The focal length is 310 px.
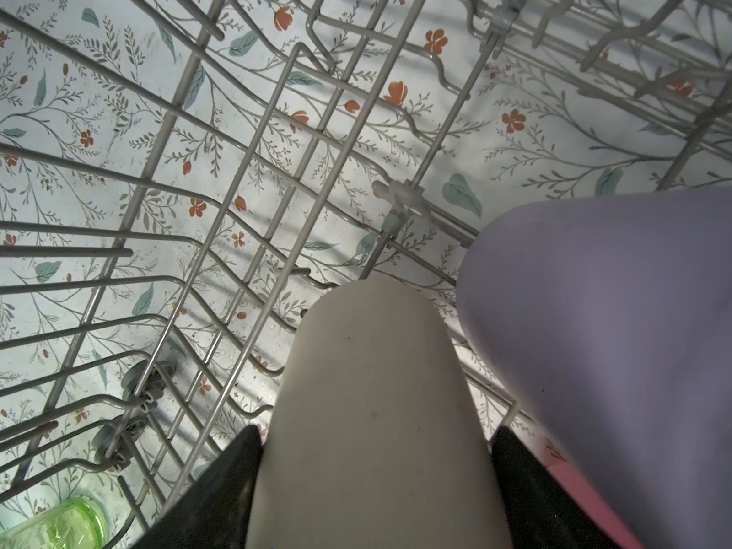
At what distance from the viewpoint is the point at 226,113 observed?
0.245 metres

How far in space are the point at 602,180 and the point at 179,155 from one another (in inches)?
12.17

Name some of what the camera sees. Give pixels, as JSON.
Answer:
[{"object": "lilac cup", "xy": [668, 356]}, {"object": "rack floor", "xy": [240, 199]}]

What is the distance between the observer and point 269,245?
230 millimetres

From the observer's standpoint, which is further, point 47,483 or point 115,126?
point 47,483

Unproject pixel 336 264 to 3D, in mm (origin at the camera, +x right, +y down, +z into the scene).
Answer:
(-22, -7, 227)

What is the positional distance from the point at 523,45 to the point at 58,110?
1.283ft

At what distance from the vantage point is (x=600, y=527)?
0.198 feet

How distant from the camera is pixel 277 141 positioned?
23.5cm

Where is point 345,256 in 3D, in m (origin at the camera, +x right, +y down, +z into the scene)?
(-0.015, -0.013, 0.225)

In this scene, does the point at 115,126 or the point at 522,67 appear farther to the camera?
the point at 115,126

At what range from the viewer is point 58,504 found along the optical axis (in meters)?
0.283

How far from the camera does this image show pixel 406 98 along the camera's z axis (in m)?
0.211

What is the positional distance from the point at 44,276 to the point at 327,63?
1.027 ft

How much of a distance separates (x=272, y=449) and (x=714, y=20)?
0.298m

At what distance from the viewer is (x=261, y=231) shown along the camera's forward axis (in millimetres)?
241

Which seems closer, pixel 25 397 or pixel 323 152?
pixel 323 152

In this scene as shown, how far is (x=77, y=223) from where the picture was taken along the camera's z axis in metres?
0.284
